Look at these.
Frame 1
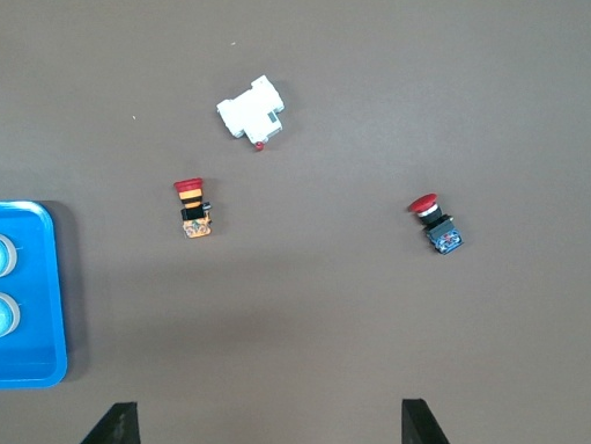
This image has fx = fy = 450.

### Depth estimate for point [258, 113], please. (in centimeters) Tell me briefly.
I'd estimate 58.3 cm.

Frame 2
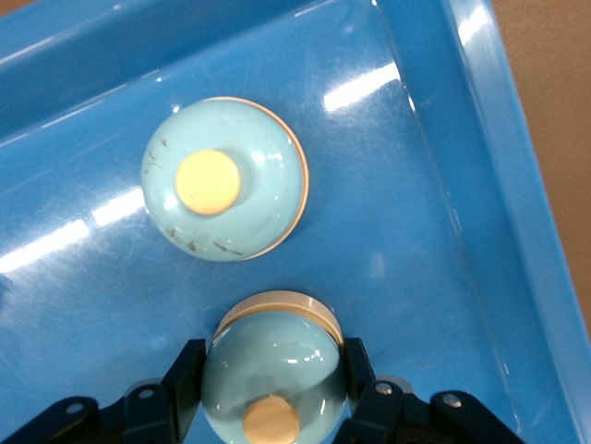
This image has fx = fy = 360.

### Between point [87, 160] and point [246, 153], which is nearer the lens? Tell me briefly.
Point [246, 153] is closest.

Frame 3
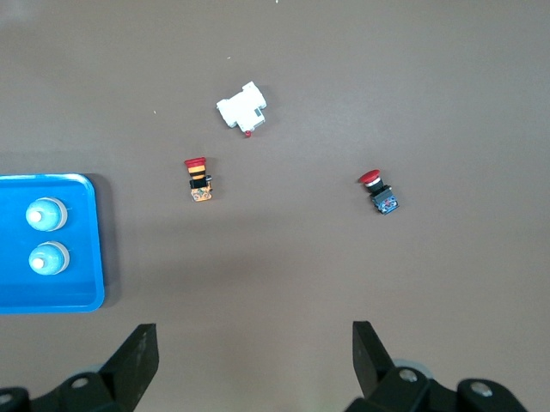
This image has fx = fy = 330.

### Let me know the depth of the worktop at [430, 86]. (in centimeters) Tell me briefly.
59.4 cm or so.

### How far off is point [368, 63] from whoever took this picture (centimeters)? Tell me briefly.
Roughly 59.2 cm from the viewpoint.

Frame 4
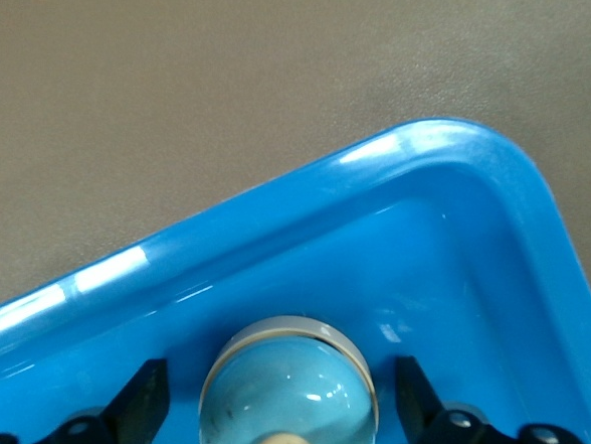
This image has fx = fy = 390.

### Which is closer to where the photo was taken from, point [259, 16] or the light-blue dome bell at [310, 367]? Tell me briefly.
That's the light-blue dome bell at [310, 367].

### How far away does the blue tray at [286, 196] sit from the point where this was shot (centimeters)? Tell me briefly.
Its depth is about 11.6 cm.

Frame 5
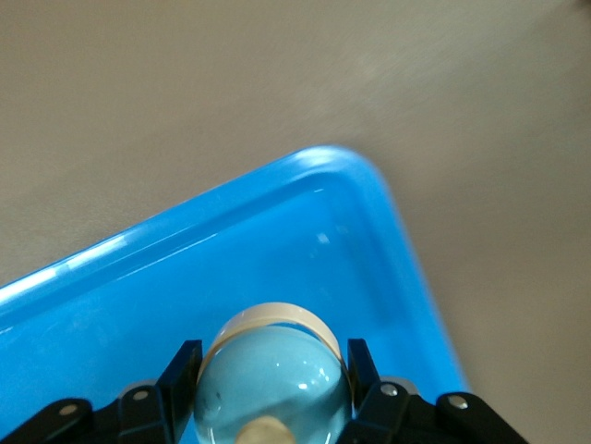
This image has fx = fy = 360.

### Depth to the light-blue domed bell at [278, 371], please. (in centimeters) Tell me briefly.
It's roughly 12.1 cm from the lens.

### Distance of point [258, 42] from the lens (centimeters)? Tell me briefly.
The depth is 20.7 cm.

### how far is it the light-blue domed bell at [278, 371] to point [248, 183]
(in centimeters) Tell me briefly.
Just about 9.7 cm.

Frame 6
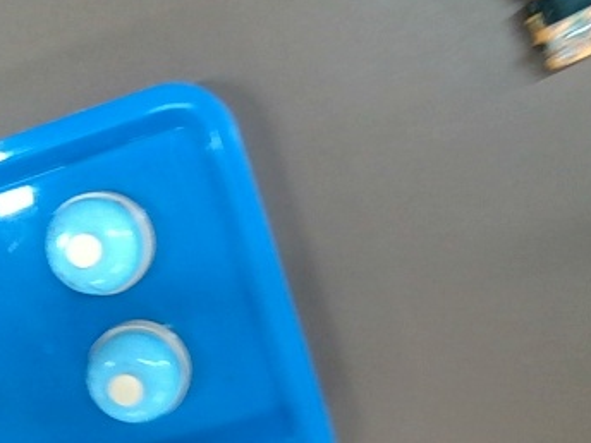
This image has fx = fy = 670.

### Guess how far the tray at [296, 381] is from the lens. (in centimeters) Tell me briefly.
39.4 cm from the camera.

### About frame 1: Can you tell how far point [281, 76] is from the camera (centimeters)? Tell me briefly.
61.1 cm.

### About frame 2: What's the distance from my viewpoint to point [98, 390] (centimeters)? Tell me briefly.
It's roughly 17.2 cm from the lens.

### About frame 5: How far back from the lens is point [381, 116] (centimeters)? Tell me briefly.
The camera is 21.7 cm from point [381, 116].

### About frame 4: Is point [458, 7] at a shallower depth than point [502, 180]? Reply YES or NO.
NO

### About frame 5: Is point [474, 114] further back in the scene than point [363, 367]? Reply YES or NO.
YES

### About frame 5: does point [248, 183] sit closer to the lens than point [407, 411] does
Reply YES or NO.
NO

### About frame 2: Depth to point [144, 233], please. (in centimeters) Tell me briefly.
Point [144, 233] sits about 15.9 cm away.

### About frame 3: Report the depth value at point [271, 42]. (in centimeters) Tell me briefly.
The depth is 59.0 cm.

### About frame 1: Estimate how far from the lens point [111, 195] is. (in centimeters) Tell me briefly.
Roughly 62.9 cm from the viewpoint.

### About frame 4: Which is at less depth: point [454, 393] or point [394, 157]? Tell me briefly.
Should be point [394, 157].

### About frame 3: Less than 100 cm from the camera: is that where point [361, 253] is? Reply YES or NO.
YES

